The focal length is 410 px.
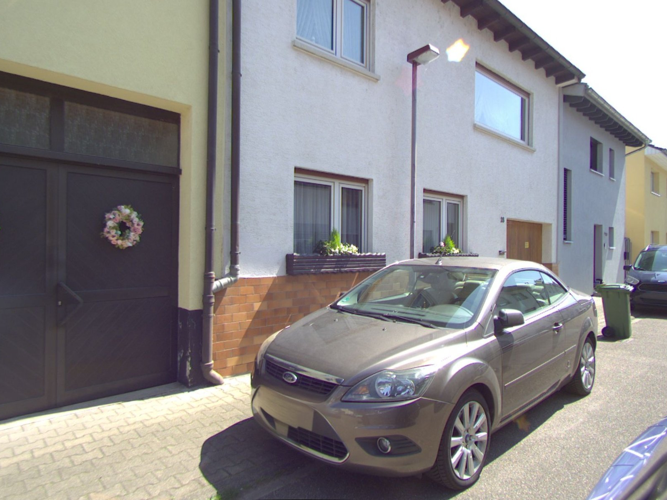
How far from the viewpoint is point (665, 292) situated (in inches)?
414

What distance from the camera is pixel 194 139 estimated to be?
4.43 metres

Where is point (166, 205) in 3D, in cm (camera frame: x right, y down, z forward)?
(-186, -47, 448)

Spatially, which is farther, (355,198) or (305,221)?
(355,198)

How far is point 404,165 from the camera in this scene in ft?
23.2

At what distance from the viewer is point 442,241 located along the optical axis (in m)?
7.80

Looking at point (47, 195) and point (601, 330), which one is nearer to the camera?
point (47, 195)

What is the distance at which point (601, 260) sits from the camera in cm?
1538

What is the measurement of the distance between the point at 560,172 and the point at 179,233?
36.5 feet

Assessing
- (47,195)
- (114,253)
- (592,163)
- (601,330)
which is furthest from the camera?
(592,163)

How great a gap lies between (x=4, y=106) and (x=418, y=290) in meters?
4.65

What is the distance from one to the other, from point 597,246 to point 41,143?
16.1 m

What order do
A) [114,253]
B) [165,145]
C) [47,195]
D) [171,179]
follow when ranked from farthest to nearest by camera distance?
1. [165,145]
2. [171,179]
3. [114,253]
4. [47,195]

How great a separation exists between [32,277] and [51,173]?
0.93 metres

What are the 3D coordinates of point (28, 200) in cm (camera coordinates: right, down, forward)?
(-277, -43, 357)

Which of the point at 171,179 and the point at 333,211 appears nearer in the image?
the point at 171,179

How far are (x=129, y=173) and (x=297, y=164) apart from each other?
2149 mm

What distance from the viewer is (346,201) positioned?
6777 mm

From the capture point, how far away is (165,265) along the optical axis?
14.8 feet

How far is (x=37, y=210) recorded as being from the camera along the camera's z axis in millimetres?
3599

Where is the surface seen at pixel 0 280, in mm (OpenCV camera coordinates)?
(-2920, 259, 3442)

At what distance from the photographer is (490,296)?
4355 mm

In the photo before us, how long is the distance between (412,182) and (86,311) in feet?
16.7
